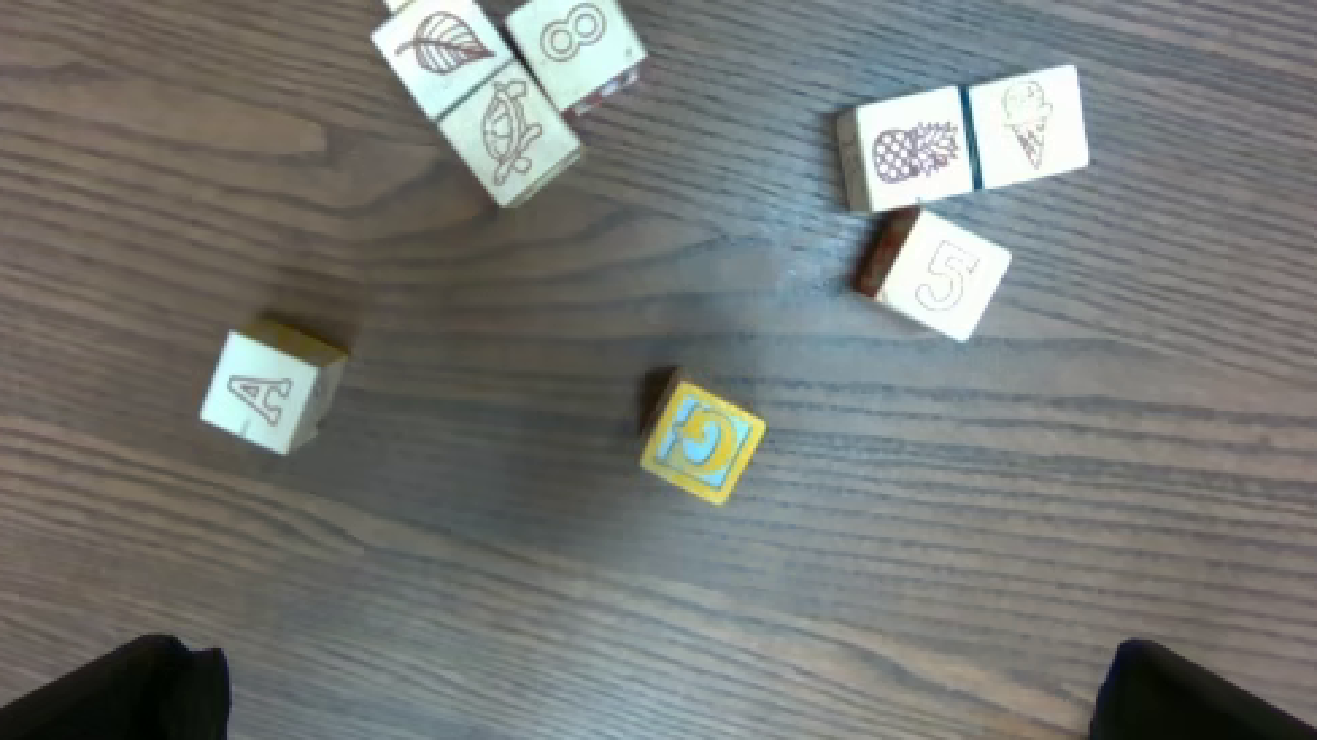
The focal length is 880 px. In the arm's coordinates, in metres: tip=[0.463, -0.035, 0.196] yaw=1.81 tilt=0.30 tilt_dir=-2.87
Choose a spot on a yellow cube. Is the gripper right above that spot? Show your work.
Yellow cube: pixel (705, 436)
Where the gripper would land: (629, 389)
Offset right in the picture: about 0.024 m
Offset up in the picture: about -0.009 m
Picture right, in the arm's axes = (cos(yaw), sin(yaw)) = (cos(1.81), sin(1.81)) = (-0.237, 0.972)
Picture up, in the arm's axes = (-sin(yaw), cos(yaw)) = (-0.972, -0.237)
Move = offset right * picture right + offset up * picture up = 0.024 * (-0.237, 0.972) + (-0.009) * (-0.972, -0.237) = (0.003, 0.025) m
Target = tip + move = (0.463, -0.035) + (0.003, 0.025) = (0.466, -0.010) m
Length of the move = sqrt(0.003^2 + 0.025^2) = 0.025 m
Lined up (within 0.02 m)? 0.025 >= 0.02, so no
